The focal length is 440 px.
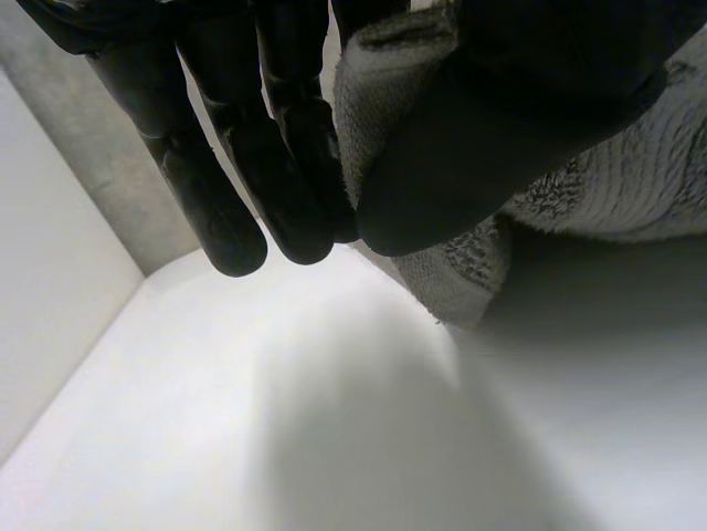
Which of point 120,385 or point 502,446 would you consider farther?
point 120,385

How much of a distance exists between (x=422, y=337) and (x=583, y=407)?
8.9 cm

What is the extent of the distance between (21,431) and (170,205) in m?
0.36

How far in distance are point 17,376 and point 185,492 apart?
9.94 inches

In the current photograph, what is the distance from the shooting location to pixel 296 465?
0.628 ft

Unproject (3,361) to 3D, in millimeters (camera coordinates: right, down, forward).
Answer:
(-291, 76, 357)

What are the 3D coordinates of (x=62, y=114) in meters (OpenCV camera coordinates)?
(-0.380, -0.201, 0.558)

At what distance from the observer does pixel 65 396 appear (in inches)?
15.38

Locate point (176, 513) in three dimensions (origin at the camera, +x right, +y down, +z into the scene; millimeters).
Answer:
(-83, 113, 199)

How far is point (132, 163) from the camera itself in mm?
596

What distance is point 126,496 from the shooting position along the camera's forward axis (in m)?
0.23

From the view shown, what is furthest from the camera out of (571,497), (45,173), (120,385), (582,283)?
(45,173)

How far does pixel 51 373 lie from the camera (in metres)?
0.40

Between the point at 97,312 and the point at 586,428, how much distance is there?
20.43 inches

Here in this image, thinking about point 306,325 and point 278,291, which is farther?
point 278,291

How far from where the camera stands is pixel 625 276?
200 mm

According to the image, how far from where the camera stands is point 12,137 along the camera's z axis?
20.29 inches

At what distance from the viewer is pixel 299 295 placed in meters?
0.34

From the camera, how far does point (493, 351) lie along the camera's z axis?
0.20 metres

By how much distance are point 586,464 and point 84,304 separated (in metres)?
0.52

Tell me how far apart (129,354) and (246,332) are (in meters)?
0.15

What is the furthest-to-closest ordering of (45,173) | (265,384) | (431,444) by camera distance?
(45,173) → (265,384) → (431,444)
